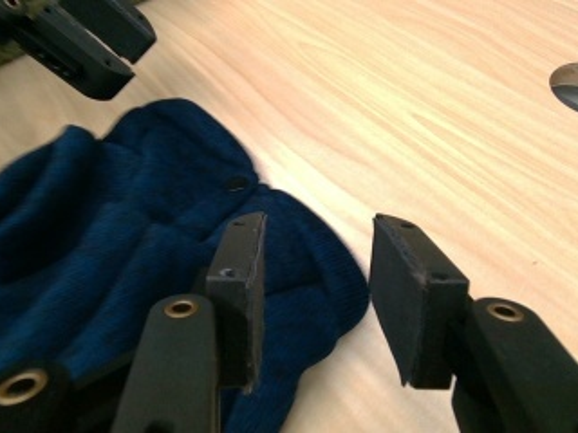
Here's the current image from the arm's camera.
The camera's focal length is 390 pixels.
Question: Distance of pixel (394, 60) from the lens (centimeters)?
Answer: About 26.3 cm.

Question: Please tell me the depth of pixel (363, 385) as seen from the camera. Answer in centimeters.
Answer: Somewhere near 16.2 cm.

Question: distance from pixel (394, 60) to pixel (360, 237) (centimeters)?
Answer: I get 13.7 cm.

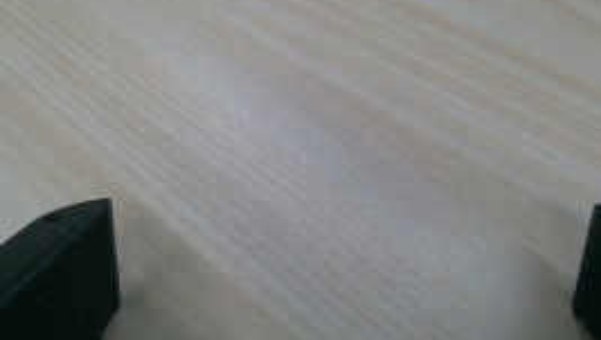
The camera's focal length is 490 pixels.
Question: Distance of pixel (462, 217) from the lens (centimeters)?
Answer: About 10.8 cm.

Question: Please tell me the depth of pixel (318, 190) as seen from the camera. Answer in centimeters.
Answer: Somewhere near 11.1 cm.

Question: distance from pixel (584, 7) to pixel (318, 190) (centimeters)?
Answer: I get 9.4 cm.

